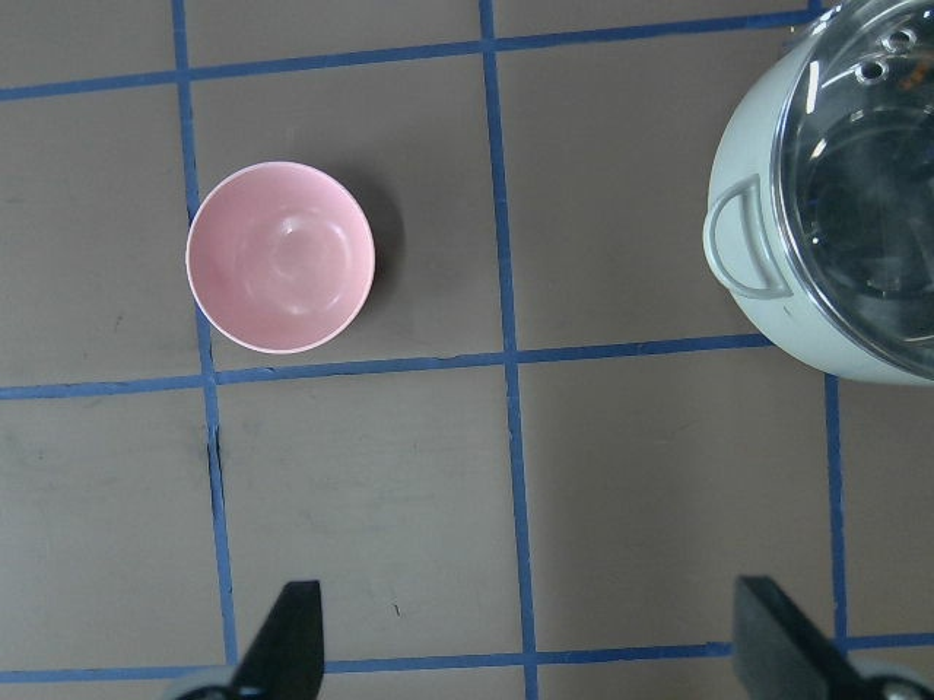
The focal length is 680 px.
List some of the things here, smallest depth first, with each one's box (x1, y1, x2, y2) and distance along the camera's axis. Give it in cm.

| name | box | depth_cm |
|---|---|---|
| white pot with glass lid | [703, 0, 934, 384] | 46.3 |
| pink bowl | [185, 162, 375, 353] | 52.7 |

